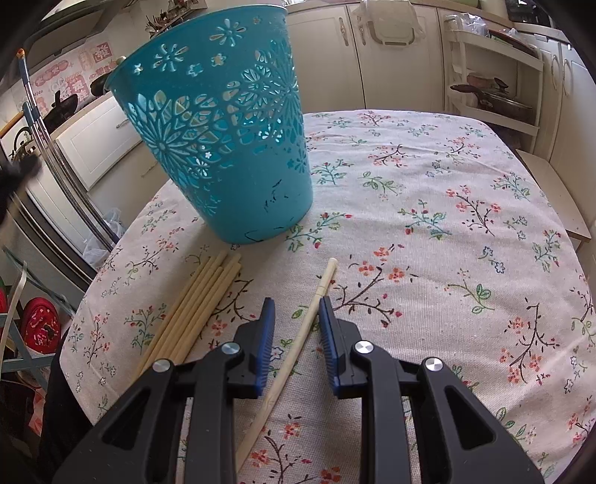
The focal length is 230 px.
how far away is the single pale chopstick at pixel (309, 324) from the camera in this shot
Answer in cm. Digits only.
12.4
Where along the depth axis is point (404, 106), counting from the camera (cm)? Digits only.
78.5
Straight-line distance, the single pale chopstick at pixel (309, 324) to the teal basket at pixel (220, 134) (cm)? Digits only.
11.5
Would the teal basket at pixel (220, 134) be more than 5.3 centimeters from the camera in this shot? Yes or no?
Yes
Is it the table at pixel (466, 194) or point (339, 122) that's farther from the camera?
point (339, 122)
